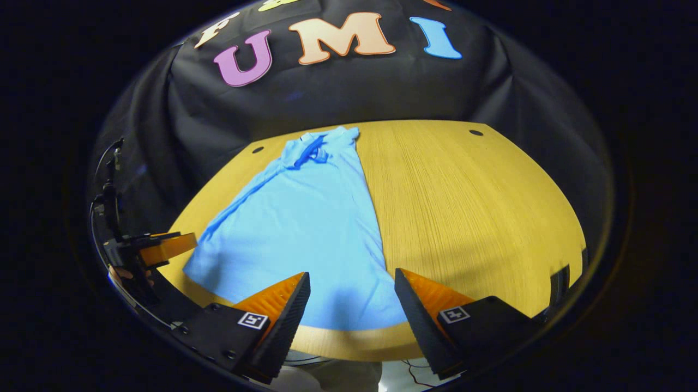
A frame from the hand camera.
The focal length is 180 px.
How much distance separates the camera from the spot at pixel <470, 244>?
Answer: 0.188 m
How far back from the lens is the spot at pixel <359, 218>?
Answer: 0.258 m
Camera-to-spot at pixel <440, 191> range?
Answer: 0.273 m
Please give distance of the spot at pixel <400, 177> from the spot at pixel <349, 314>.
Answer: 0.274 m
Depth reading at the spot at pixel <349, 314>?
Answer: 0.159 m
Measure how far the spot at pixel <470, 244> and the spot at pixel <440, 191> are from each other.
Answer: 0.120 m
